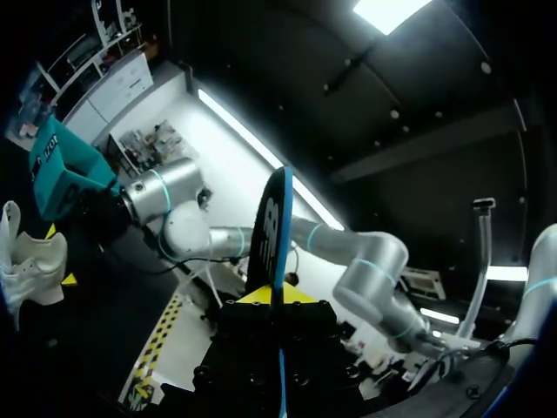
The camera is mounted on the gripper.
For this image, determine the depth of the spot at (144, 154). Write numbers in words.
two hundred forty-nine centimetres
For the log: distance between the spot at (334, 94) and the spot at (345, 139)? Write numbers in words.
seventy-eight centimetres
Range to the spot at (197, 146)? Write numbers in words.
two hundred ninety-nine centimetres
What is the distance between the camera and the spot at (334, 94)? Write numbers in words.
two hundred sixteen centimetres
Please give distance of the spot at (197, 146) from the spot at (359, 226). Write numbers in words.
three hundred fifty-four centimetres
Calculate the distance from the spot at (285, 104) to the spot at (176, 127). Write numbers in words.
two hundred fifteen centimetres
